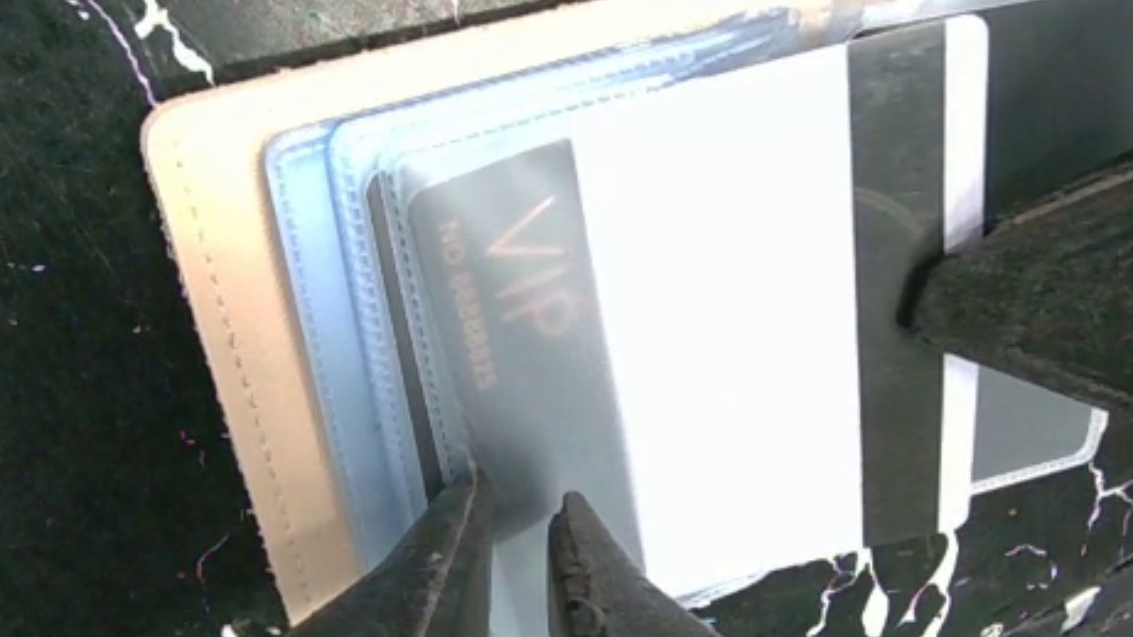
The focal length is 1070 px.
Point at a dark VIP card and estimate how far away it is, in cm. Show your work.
Position in the image: (507, 288)
Endpoints: (436, 363), (601, 335)
Size in the image = sqrt((601 - 436)**2 + (363 - 335)**2) = 167 px
Real size ~ 2.3 cm
Depth = focal length * real size / size in the image = 1070 * 2.3 / 167 = 14.7 cm
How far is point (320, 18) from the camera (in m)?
0.121
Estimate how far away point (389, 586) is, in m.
0.102
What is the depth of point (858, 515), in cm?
18.1
